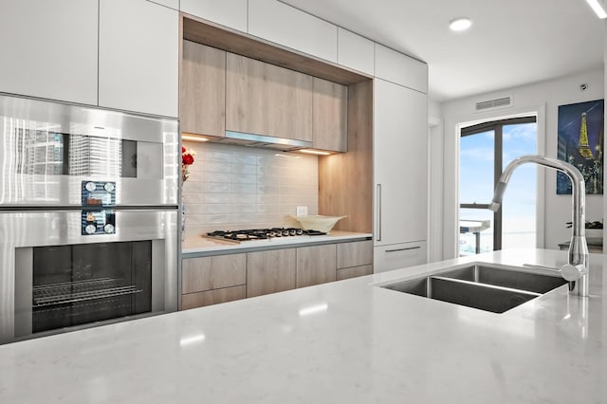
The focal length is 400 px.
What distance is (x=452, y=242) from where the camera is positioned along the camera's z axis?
557 centimetres

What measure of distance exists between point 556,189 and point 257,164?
3.42 m

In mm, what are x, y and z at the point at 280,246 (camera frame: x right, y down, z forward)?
(-163, 310, 2807)

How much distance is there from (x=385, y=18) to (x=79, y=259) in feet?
8.80

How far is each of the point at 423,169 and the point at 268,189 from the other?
62.8 inches

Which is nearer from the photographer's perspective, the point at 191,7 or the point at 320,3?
the point at 191,7

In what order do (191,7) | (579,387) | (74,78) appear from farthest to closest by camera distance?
(191,7)
(74,78)
(579,387)

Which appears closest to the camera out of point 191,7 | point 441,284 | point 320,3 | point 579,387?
point 579,387

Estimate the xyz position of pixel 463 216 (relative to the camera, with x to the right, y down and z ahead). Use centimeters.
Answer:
(256, 24, 639)

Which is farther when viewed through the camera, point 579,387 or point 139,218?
point 139,218

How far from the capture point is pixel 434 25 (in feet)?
10.5

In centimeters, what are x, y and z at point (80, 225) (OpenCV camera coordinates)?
(-111, 12, 198)

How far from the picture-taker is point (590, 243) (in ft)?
12.2

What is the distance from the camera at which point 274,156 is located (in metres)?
3.55

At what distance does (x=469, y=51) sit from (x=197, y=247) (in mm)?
3084

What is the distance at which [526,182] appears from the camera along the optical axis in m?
5.94

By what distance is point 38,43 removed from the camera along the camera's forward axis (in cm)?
188

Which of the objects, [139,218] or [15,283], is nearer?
[15,283]

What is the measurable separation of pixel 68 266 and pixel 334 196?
2.35 meters

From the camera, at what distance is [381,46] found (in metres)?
3.58

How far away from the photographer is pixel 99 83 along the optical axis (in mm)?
2055

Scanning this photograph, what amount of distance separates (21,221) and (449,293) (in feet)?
6.25

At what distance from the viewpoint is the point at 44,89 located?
74.6 inches
